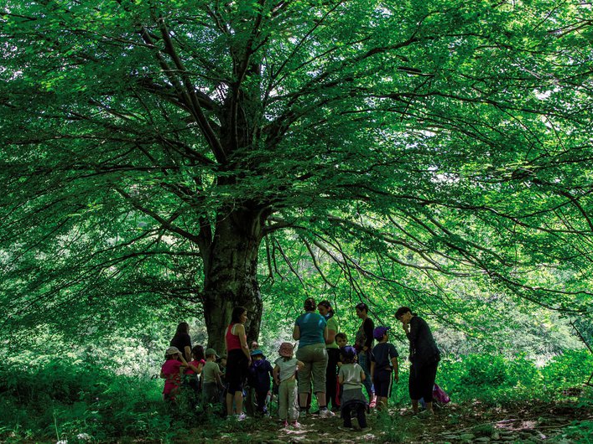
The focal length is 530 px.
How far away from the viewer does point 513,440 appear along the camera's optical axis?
5075 millimetres

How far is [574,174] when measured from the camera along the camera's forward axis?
7.77 m

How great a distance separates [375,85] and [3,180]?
603cm

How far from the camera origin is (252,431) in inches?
267

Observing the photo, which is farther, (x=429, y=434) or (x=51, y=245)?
(x=51, y=245)

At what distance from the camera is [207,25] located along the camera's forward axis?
8.72 meters

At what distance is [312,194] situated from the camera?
7.56 metres

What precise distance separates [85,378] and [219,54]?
8.46m

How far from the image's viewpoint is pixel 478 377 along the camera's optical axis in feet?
37.3

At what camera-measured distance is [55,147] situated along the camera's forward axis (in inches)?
319

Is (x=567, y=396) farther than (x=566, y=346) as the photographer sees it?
No

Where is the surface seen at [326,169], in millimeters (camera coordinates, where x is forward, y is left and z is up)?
(7688, -435, 755)

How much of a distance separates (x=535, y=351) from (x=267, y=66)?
37.5 metres

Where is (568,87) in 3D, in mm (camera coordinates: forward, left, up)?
(7414, -3787, 1876)

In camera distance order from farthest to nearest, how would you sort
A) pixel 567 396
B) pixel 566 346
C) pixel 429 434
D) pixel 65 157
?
pixel 566 346 → pixel 65 157 → pixel 567 396 → pixel 429 434

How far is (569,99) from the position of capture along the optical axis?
7469 millimetres

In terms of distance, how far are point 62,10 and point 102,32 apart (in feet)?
1.54

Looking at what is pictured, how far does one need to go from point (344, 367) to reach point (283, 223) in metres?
5.26

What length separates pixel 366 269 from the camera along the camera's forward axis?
49.7 ft

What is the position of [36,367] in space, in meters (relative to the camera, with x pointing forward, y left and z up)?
(14.01, 6.80, -3.80)

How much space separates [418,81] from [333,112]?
1.48 meters

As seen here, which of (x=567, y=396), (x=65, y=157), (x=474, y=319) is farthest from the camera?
(x=474, y=319)

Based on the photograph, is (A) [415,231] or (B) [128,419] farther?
(A) [415,231]
